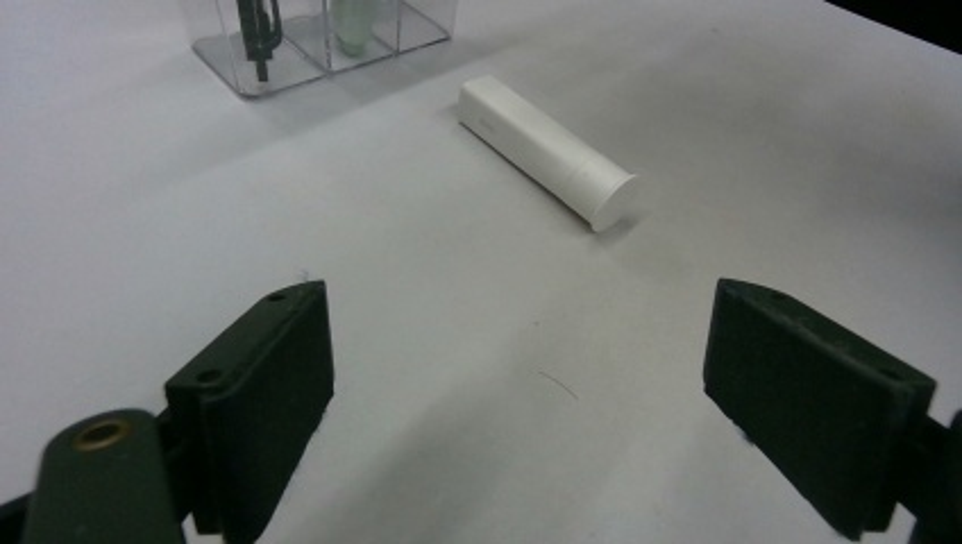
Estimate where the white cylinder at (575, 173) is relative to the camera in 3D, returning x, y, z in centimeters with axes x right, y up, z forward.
(3.7, 3.9, 19.2)

